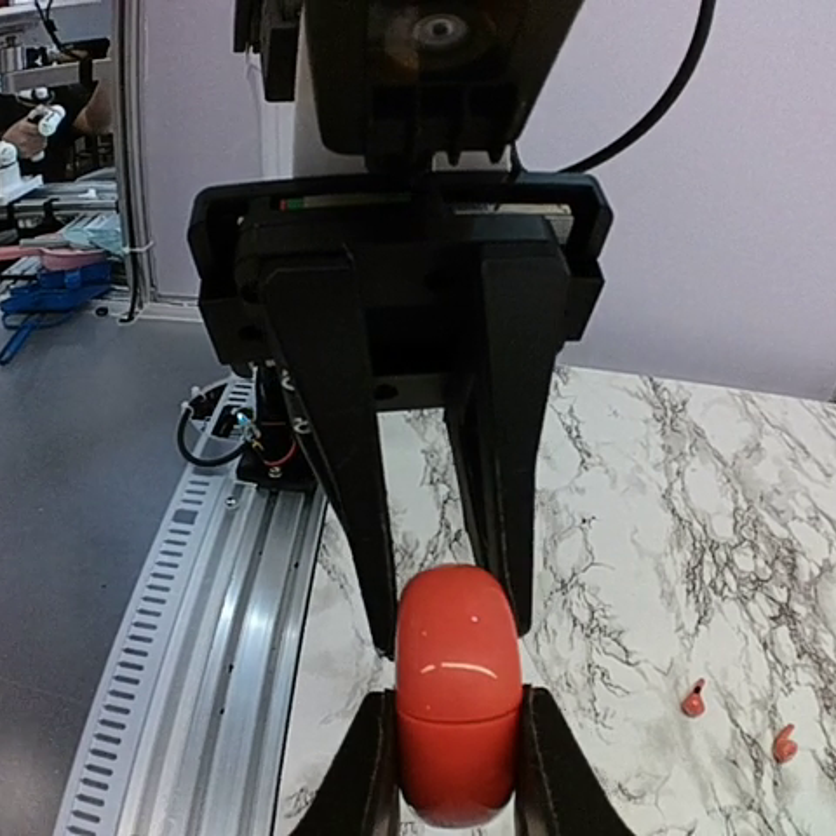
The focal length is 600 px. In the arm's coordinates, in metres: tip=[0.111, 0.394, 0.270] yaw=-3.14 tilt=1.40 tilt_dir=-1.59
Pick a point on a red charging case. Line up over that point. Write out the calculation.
Red charging case: pixel (457, 631)
Spot straight below the gripper: (458, 718)
Offset right in the image ≈ -0.003 m
Offset up in the image ≈ 0.005 m
Image right, in the arm's axes = (cos(yaw), sin(yaw)) = (cos(-3.14), sin(-3.14)) = (-1.000, -0.002)
Image up, in the arm's axes = (-sin(yaw), cos(yaw)) = (0.002, -1.000)
Move = offset right × image right + offset up × image up = -0.003 × (-1.000, -0.002) + 0.005 × (0.002, -1.000) = (0.003, -0.005) m
Goal = tip + move = (0.111, 0.394) + (0.003, -0.005) = (0.114, 0.389) m
Length of the move = √(0.003² + (-0.005)²) = 0.006 m
Lined up before the move (within 0.02 m)? 0.006 < 0.02, so yes
